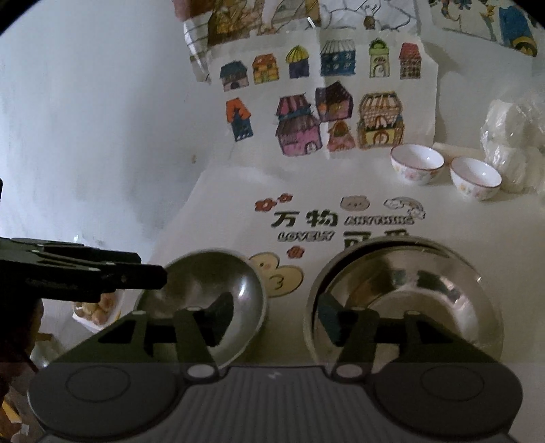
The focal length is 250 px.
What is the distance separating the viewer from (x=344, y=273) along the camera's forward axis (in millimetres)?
214

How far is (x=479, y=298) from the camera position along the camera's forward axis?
15.5cm

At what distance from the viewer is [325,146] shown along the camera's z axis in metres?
0.414

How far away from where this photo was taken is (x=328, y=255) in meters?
0.269

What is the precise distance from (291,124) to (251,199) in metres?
0.149

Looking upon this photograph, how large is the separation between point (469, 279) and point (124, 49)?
0.613m

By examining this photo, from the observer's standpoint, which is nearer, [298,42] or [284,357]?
[284,357]

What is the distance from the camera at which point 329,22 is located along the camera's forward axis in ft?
0.873

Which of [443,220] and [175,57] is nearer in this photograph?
[443,220]

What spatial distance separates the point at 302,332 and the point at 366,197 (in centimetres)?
20.7

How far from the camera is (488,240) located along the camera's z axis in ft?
0.740

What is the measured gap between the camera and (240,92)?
0.369 m

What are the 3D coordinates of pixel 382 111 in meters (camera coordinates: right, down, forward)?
(0.173, -0.203, 0.349)

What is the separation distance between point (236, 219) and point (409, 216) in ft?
0.756

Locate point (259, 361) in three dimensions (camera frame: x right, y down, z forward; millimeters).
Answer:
(-14, 107, 197)

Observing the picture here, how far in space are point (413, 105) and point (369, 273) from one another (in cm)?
30.5

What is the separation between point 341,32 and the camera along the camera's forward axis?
0.273 m

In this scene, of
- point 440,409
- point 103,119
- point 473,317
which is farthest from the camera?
point 103,119

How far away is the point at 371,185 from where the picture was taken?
13.66 inches

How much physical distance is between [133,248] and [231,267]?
672 mm

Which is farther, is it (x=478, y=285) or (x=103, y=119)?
(x=103, y=119)

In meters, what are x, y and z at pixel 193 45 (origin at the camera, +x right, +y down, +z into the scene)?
(-0.133, -0.311, 0.309)

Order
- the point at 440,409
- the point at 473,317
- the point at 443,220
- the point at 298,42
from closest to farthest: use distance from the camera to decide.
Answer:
the point at 440,409, the point at 473,317, the point at 443,220, the point at 298,42
